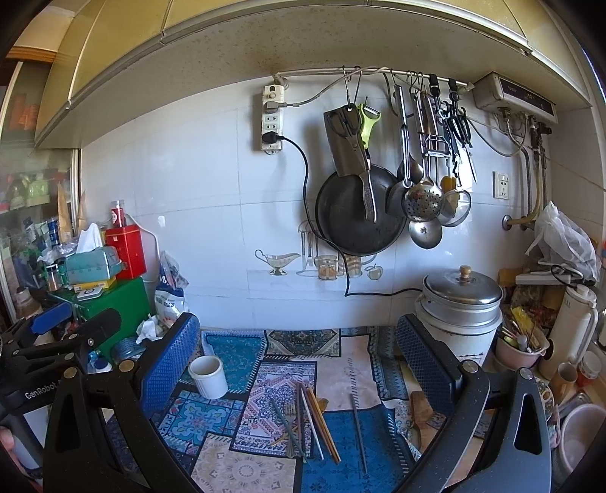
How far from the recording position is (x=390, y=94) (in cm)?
51.3

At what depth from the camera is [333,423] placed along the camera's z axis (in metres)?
0.423

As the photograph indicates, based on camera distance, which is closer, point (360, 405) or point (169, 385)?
point (169, 385)

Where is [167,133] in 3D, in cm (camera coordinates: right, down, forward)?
(-43.3, -39.4, 63.2)

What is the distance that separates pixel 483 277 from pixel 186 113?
3.324ft

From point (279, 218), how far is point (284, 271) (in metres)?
0.158

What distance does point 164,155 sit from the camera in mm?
653

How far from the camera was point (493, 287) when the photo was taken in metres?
0.425

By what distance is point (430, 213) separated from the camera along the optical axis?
0.521 m

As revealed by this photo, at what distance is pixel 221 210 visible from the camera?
0.673m

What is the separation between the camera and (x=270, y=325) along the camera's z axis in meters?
0.744

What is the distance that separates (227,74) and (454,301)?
0.814 meters

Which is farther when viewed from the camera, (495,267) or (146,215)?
(146,215)

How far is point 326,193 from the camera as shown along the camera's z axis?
0.556 meters

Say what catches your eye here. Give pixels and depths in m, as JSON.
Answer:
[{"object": "wall", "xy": [287, 218], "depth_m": 0.652}]

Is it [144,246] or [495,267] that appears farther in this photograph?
[144,246]

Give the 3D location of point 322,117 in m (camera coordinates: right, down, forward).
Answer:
(0.072, -0.365, 0.566)

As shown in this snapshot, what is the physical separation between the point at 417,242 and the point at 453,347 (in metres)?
0.279
